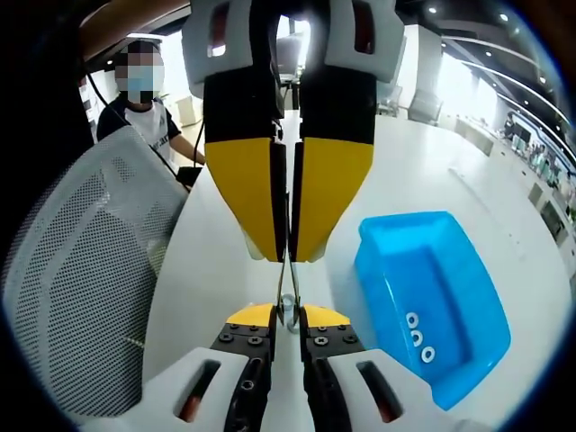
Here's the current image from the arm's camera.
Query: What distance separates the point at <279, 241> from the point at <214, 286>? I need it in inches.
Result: about 5.1 in
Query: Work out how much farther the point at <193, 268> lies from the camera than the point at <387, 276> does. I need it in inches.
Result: about 2.4 in
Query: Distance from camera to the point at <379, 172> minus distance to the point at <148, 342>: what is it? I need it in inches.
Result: about 7.6 in
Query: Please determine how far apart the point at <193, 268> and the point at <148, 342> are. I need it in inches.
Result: about 3.8 in
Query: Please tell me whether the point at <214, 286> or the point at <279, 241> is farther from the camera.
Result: the point at <214, 286>
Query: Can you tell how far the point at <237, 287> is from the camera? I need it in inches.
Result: about 6.5 in
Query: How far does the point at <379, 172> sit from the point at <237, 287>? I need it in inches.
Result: about 11.5 in
